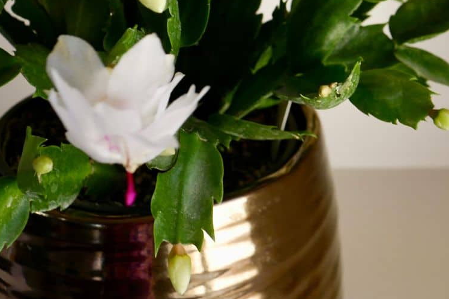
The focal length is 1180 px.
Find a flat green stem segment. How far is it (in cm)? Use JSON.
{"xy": [188, 194], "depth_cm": 41.2}
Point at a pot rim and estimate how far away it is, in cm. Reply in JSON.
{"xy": [108, 218], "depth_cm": 42.5}
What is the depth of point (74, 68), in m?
0.371
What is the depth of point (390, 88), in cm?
43.8
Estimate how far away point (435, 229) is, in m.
0.648
